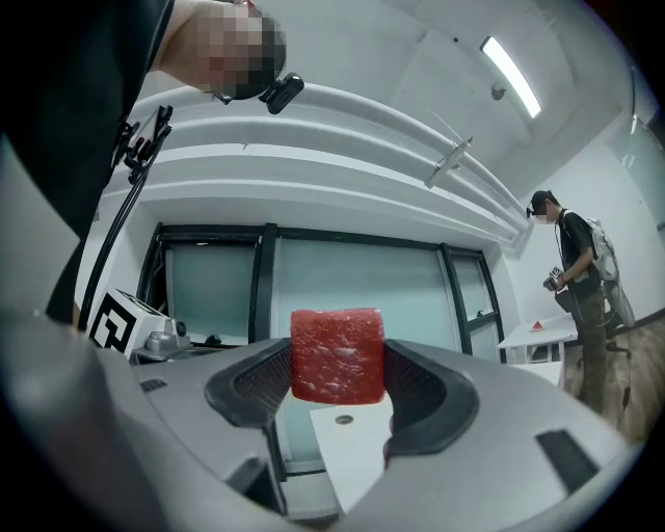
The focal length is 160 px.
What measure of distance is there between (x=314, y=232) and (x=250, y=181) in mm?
551

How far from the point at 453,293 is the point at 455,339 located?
0.45 metres

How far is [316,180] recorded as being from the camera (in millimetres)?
960

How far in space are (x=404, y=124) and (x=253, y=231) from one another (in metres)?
1.12

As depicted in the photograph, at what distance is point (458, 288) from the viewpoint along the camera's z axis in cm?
128.7

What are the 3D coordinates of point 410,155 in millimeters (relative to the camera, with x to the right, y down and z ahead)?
(478, -673, 809)

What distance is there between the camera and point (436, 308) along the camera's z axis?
4.146ft

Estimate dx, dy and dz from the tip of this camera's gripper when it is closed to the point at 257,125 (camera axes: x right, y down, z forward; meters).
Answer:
(-0.378, -0.742, 0.479)

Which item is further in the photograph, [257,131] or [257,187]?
[257,187]

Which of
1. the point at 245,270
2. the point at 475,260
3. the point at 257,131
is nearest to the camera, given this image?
the point at 257,131

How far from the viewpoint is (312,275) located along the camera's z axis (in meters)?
1.07

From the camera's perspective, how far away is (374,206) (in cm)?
100.6

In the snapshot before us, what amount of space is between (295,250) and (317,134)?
2.448 ft

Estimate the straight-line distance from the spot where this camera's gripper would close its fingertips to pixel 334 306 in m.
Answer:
0.96

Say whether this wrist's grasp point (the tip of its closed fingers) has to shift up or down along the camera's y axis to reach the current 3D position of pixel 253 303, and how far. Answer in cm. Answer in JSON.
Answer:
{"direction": "down", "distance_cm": 18.4}

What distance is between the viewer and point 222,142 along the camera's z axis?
0.60 meters

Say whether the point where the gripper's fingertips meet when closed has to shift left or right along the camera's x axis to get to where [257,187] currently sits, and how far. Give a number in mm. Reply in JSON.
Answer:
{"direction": "left", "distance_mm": 451}

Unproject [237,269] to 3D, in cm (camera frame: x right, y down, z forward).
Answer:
(-66.3, 4.5, 97.5)

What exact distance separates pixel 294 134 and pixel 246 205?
47.9 cm

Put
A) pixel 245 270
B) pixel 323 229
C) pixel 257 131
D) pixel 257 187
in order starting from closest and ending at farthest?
pixel 257 131 < pixel 257 187 < pixel 245 270 < pixel 323 229

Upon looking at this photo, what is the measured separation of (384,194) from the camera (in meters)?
1.10

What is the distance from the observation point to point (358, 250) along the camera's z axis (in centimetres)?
125.2

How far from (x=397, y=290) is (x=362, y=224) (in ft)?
1.96

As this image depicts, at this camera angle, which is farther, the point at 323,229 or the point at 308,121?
the point at 323,229

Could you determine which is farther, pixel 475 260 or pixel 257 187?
pixel 475 260

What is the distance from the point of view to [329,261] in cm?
114.9

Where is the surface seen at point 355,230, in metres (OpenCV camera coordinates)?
(0.166, -0.254, 1.188)
